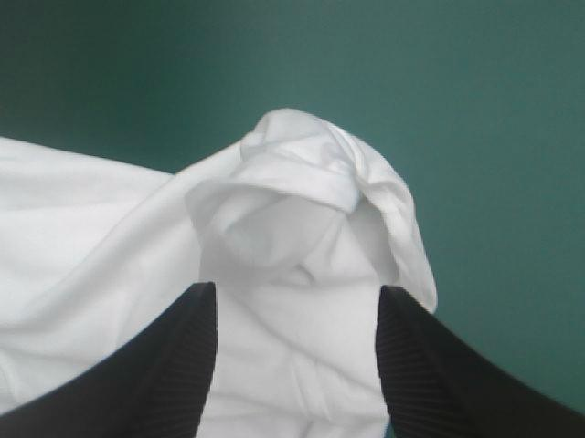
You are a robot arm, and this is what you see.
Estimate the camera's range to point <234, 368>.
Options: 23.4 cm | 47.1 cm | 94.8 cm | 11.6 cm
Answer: 23.4 cm
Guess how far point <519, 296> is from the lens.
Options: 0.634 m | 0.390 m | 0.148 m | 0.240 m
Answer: 0.240 m
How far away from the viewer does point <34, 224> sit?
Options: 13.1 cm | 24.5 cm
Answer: 24.5 cm
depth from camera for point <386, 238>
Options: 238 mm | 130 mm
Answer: 238 mm
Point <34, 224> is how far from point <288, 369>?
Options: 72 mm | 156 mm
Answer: 156 mm
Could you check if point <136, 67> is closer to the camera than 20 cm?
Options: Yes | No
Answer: No
